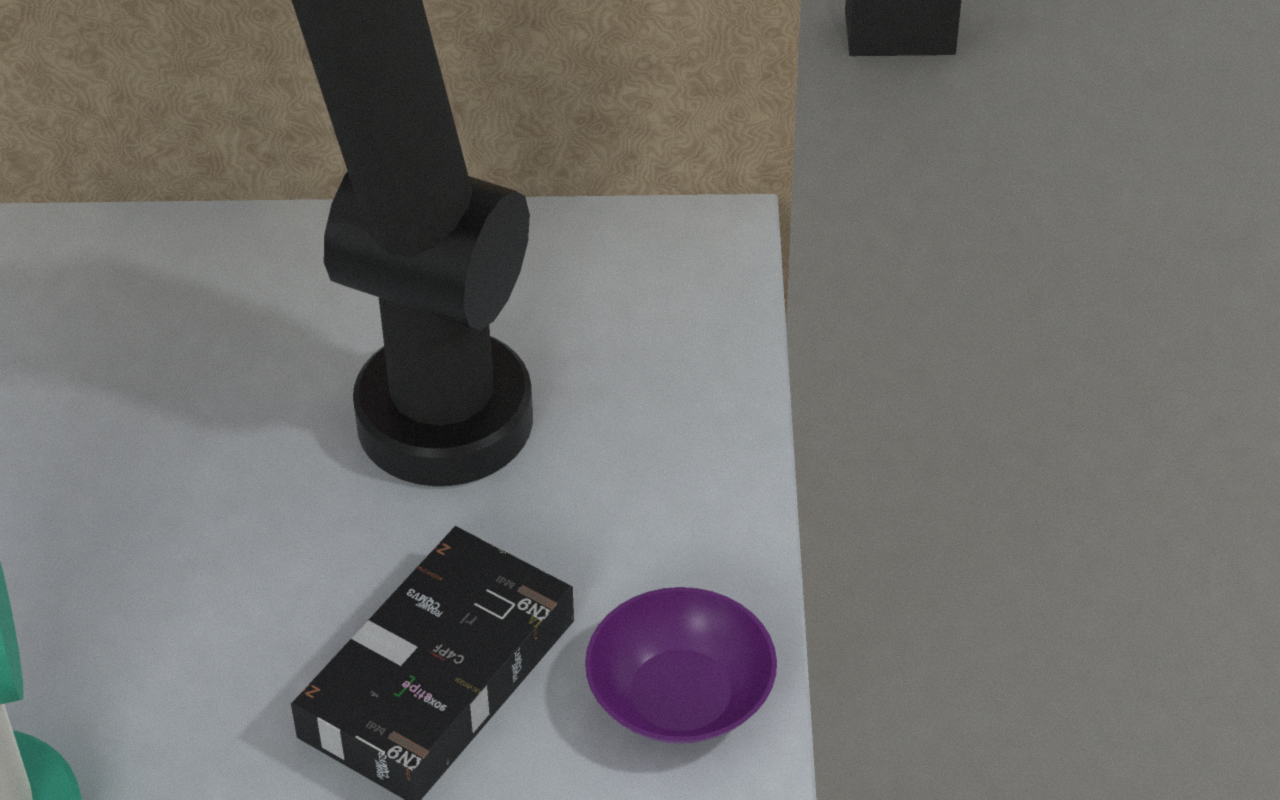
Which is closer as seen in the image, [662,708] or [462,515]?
[662,708]

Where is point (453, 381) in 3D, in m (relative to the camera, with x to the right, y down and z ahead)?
(-0.114, -0.011, 1.594)

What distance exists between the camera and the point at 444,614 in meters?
1.519

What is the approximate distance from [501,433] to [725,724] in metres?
0.248

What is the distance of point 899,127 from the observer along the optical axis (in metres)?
2.856

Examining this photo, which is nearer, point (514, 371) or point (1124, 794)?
point (514, 371)

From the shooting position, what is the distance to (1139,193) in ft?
9.119

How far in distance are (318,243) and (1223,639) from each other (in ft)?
3.313

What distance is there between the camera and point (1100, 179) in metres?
2.795

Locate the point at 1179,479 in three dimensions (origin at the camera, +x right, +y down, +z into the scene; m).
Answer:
(0.519, 0.077, 2.504)

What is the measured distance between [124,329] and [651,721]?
47.7 centimetres

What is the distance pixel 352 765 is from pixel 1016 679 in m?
0.999

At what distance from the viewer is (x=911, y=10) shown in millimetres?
2886

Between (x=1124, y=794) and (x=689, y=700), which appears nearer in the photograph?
(x=689, y=700)

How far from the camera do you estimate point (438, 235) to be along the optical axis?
58.86 inches

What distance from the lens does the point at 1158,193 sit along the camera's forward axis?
9.118 feet

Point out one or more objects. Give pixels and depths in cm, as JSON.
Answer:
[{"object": "box", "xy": [433, 664], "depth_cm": 149.4}]

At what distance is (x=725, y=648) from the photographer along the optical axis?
60.30 inches
